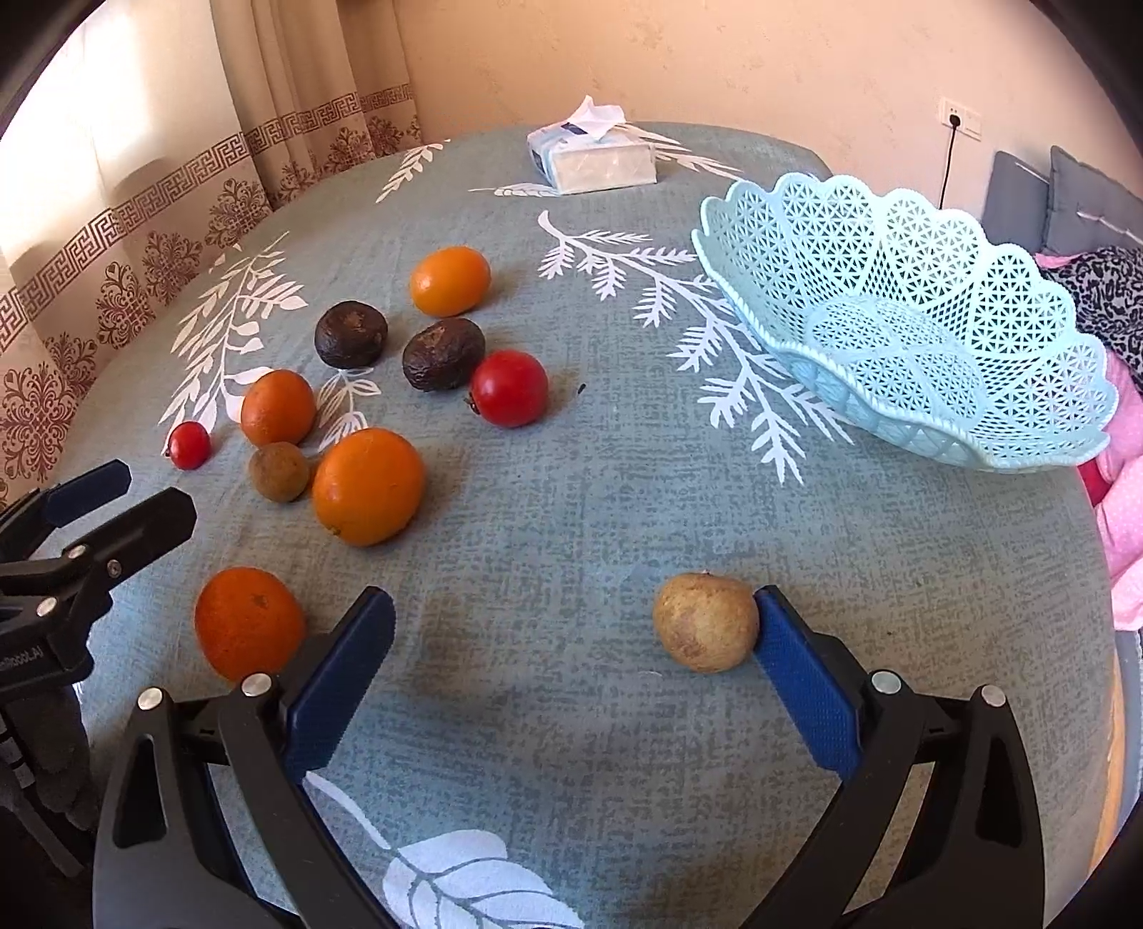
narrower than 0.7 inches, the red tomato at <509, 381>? No.
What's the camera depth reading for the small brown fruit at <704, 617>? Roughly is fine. 4 inches.
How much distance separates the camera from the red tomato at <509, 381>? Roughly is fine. 6 inches.
